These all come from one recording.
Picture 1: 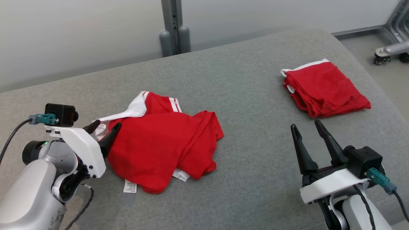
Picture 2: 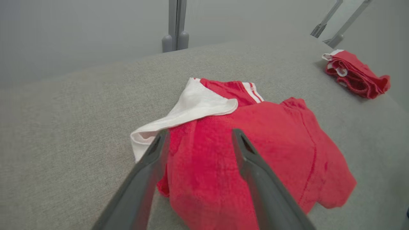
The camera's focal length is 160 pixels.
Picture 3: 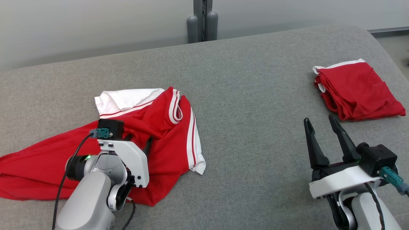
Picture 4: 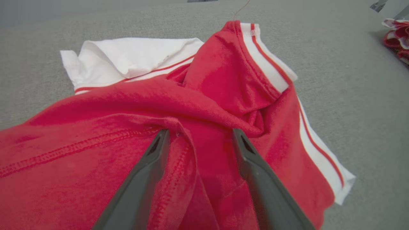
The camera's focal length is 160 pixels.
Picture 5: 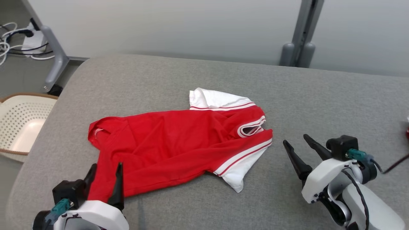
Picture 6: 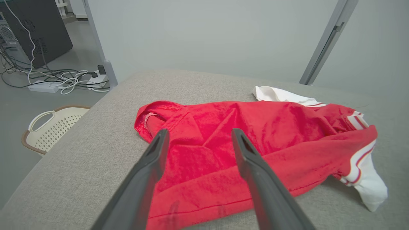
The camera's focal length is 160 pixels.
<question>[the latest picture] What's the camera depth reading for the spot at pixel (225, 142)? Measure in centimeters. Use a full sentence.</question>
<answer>In camera coordinates, the spot at pixel (225, 142) has a depth of 23.3 centimetres.</answer>
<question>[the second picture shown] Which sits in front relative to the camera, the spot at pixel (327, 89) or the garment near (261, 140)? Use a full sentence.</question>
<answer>Of the garment near (261, 140) and the spot at pixel (327, 89), the one nearer the lens is the garment near (261, 140).</answer>
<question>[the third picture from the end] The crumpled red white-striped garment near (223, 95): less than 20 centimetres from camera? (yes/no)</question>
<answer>Yes.</answer>
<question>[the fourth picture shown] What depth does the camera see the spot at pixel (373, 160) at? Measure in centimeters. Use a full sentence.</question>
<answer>Relative to the camera, the spot at pixel (373, 160) sits at a depth of 15.4 centimetres.</answer>
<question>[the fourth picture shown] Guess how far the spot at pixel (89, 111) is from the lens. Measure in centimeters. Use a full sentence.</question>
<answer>The spot at pixel (89, 111) lies at roughly 10.9 centimetres from the camera.</answer>
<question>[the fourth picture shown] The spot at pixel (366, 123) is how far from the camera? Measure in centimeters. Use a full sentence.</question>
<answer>From the look of it, the spot at pixel (366, 123) is 17.1 centimetres from the camera.</answer>
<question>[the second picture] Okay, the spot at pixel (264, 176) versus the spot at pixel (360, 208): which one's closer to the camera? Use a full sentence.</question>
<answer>Of the spot at pixel (264, 176) and the spot at pixel (360, 208), the lower depth value goes to the spot at pixel (264, 176).</answer>
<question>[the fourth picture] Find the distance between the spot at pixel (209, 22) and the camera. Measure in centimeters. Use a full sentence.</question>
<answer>Along the camera's viewing axis, the spot at pixel (209, 22) is 23.1 centimetres out.</answer>
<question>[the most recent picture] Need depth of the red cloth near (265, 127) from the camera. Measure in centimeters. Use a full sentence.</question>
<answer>Seen from the camera, the red cloth near (265, 127) lies at a depth of 24.6 centimetres.</answer>
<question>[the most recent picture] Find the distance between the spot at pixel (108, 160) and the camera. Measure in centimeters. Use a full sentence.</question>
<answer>The depth of the spot at pixel (108, 160) is 22.9 centimetres.</answer>
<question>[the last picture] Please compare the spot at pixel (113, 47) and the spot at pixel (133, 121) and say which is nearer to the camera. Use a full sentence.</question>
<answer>The nearer to the camera, of the spot at pixel (113, 47) and the spot at pixel (133, 121), is the spot at pixel (133, 121).</answer>
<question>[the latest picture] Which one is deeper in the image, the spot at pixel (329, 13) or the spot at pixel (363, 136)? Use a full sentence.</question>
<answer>Looking at the spot at pixel (363, 136) and the spot at pixel (329, 13), the one further back is the spot at pixel (329, 13).</answer>
